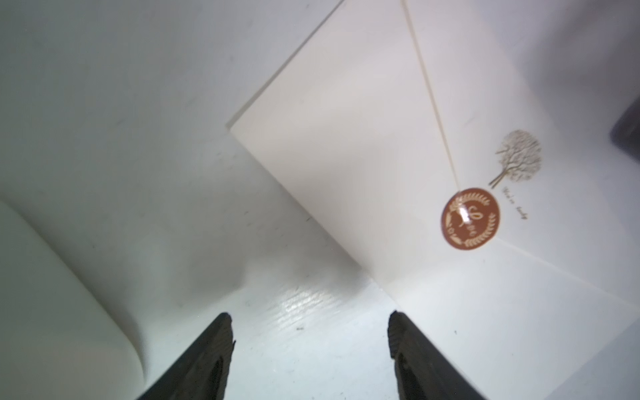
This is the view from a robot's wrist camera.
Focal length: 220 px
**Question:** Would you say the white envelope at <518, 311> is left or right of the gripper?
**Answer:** right

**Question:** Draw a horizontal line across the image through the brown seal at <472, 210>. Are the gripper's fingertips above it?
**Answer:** no

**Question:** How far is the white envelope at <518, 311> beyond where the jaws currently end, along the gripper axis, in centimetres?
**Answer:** 1.7 cm

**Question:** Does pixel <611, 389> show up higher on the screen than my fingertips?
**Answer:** no

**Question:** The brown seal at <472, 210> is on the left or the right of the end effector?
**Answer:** right

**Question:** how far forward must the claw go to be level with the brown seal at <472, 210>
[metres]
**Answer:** 0.031 m

